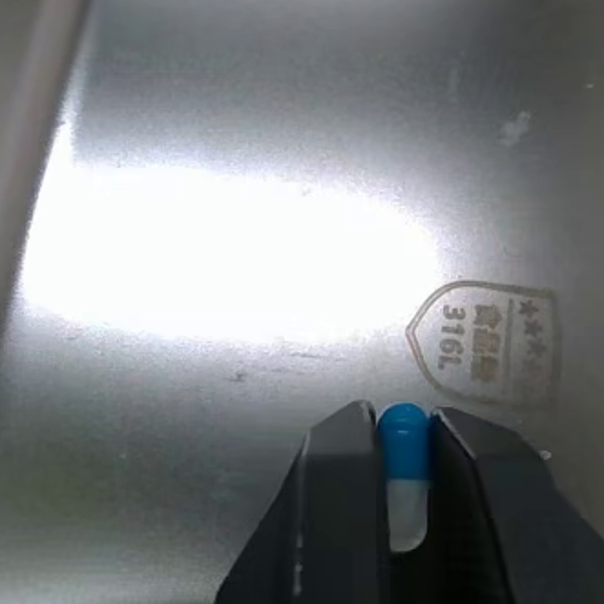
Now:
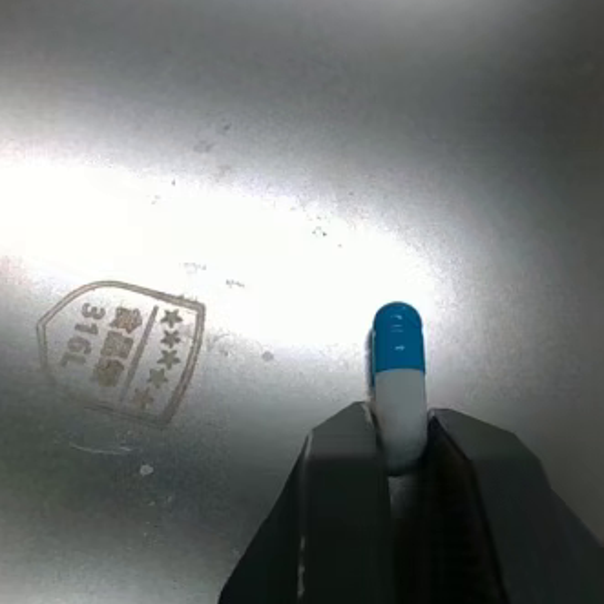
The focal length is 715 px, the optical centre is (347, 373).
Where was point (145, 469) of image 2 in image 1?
[544, 454]
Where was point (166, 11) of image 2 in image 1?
[441, 8]
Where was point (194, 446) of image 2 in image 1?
[581, 428]
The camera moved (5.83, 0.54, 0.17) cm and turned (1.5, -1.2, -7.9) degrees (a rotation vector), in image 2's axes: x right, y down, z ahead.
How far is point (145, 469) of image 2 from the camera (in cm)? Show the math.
Match in image 1: (544, 454)
Lens distortion: small
Corrected for the turn = (544, 454) rotated by (-1.5, 1.2, 7.9) degrees = (546, 501)
Shift in x = 546 - 145 = 401 px
Pixels from centre = 546 - 347 = 199 px
Depth = (focal length * move right - pixels from centre * move ahead) / shift = (715 * 5.83 - 199 * 0.17) / 401 = (4168.45 - 33.83) / 401 = 4134.62 / 401 = 10.3 cm
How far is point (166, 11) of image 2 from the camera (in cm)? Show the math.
Match in image 1: (441, 8)
Lens distortion: small
Corrected for the turn = (441, 8) rotated by (-1.5, 1.2, 7.9) degrees = (503, 47)
Shift in x = 503 - 166 = 337 px
Pixels from centre = 503 - 347 = 156 px
Depth = (focal length * move right - pixels from centre * move ahead) / shift = (715 * 5.83 - 156 * 0.17) / 337 = (4168.45 - 26.52) / 337 = 4141.93 / 337 = 12.3 cm
